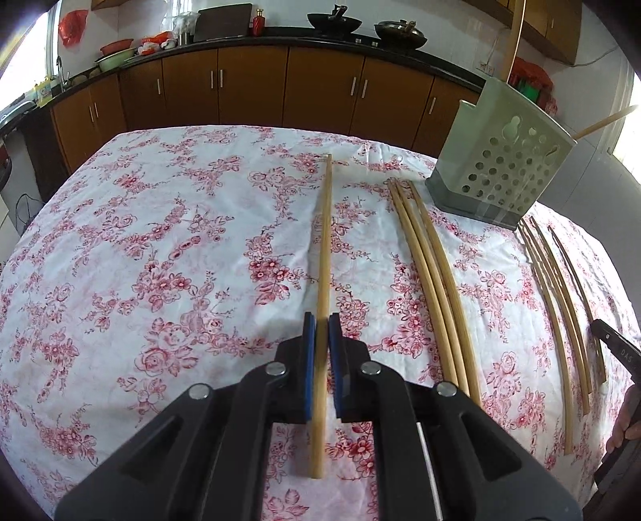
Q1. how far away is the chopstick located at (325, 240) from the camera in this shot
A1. Approximately 6.4in.

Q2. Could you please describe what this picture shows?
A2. A robot gripper is over a table with a red-and-white floral cloth, with thin wooden sticks and a pale perforated basket on it, in a kitchen with brown cabinets.

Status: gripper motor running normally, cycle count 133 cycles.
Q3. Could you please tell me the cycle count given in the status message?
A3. The cycle count is 133 cycles.

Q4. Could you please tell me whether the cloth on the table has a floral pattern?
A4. Yes, it does.

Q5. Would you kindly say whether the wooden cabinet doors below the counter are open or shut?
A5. They are shut.

